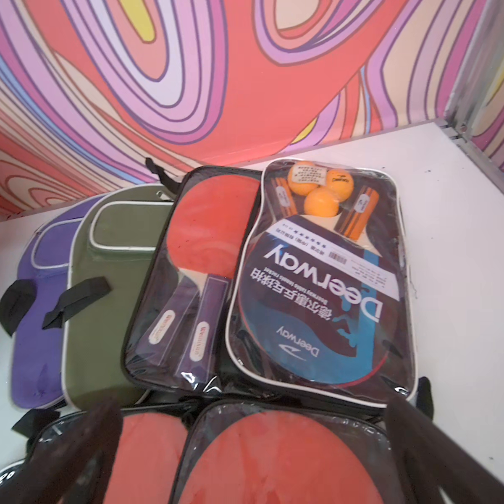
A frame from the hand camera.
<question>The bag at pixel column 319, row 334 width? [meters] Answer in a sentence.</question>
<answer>The physical width of the bag at pixel column 319, row 334 comes out to 0.169m.</answer>
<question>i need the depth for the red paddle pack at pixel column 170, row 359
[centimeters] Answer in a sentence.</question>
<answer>Relative to the camera, the red paddle pack at pixel column 170, row 359 sits at a depth of 25.6cm.</answer>
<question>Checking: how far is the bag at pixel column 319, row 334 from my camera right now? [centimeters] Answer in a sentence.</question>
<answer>From the lens, the bag at pixel column 319, row 334 is about 24.8cm away.</answer>
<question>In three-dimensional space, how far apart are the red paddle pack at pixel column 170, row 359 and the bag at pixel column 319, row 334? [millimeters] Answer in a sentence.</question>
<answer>The distance of the red paddle pack at pixel column 170, row 359 from the bag at pixel column 319, row 334 is about 135mm.</answer>
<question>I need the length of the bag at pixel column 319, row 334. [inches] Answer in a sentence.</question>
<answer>End to end, the bag at pixel column 319, row 334 spans about 10.0in.</answer>
